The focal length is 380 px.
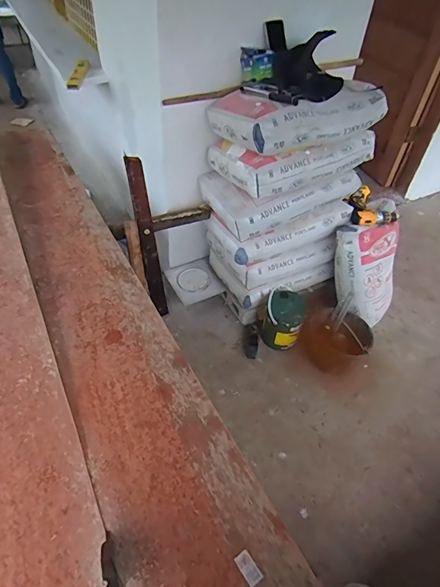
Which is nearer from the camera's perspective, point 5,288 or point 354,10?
point 5,288

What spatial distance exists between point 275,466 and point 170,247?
1.044m

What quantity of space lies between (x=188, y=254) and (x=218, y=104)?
715 mm

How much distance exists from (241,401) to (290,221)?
0.744 metres

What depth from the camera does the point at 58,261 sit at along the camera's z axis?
128.7 cm

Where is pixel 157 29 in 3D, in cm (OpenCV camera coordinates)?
(-19.7, -83.1, 118.8)

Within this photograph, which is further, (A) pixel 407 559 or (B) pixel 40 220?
(B) pixel 40 220

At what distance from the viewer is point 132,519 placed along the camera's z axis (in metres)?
0.730

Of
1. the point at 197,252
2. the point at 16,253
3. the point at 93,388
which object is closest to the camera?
the point at 93,388

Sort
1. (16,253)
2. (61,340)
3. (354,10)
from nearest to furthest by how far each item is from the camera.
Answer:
(61,340) < (16,253) < (354,10)

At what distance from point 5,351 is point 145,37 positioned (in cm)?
108.5

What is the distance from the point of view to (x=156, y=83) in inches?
51.49

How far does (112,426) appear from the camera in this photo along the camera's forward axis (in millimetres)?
867

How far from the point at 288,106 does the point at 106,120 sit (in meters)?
1.276

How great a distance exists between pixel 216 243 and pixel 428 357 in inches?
42.08

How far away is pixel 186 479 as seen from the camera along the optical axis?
787mm

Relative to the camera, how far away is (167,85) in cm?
129.9

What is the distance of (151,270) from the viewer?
1.602 m

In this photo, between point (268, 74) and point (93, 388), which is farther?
point (268, 74)

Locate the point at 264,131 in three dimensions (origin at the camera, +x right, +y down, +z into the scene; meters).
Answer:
(0.136, -0.493, 1.148)

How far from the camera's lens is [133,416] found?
0.887m

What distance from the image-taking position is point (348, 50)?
1.523 m

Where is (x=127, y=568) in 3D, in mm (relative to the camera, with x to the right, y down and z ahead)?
(-164, 489, 672)
